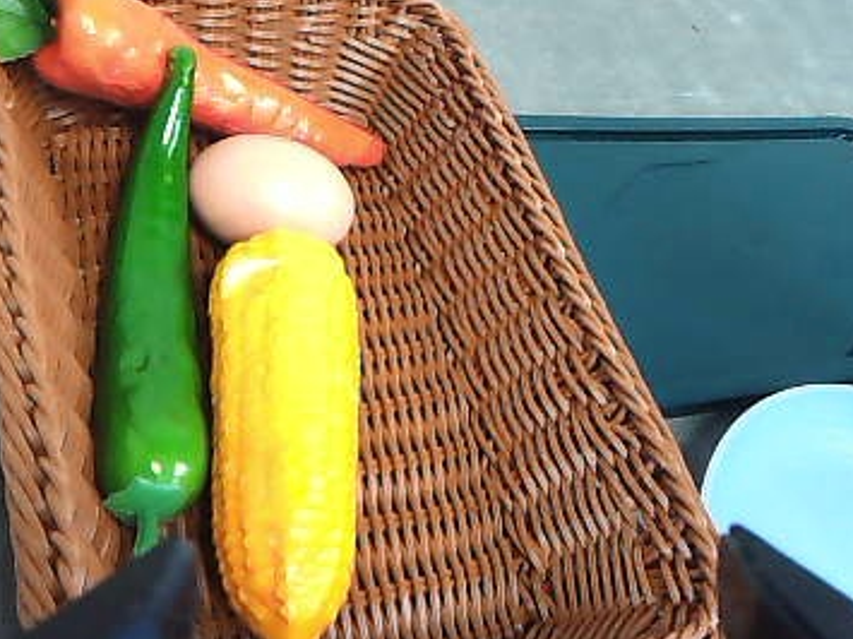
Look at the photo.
Tell me: right or left, which way does the green pepper at (x=150, y=325) have to move to be centred across the width of the photo?
Options: left | right
Answer: right
Are the parallel jaws to the right of the flat black tray at (x=755, y=253)?
Options: Yes | No
Answer: No
To get the corn at (x=279, y=428) to the flat black tray at (x=755, y=253), which way does it have to go in the frame: down or up?
Options: up | down
Answer: up
jaws left of the corn at (x=279, y=428)?
Options: Yes | No
Answer: No
With respect to the brown wicker basket at (x=611, y=599), is the green pepper at (x=150, y=325) on the right or the left as seen in the photo?
Options: left | right
Answer: left
Relative to the flat black tray at (x=755, y=253), is the brown wicker basket at (x=611, y=599) up or down in the image?
Options: down | up
Answer: down
versus the flat black tray at (x=755, y=253), is the green pepper at (x=150, y=325) farther or closer in camera depth?
Options: farther | closer
Answer: closer
Relative to where the corn at (x=279, y=428) is, is the flat black tray at (x=755, y=253) farther from the lens or closer to it?
Options: farther | closer
Answer: farther
